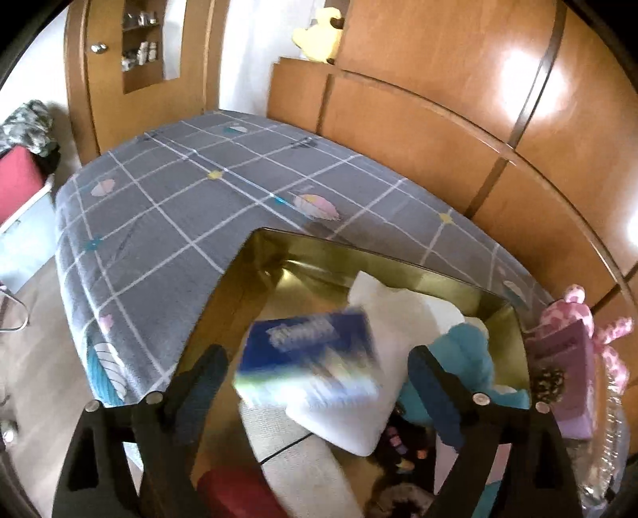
Input: Is the spot at <178, 210> less than 10 cm away from where the picture was taken? Yes or no?
Output: no
Input: Find the depth of the spot at <287, 215>. Use centimetres.
Output: about 29.6 cm
Input: Report the depth value at the spot at <430, 471>. Use centimetres.
Output: about 11.4 cm
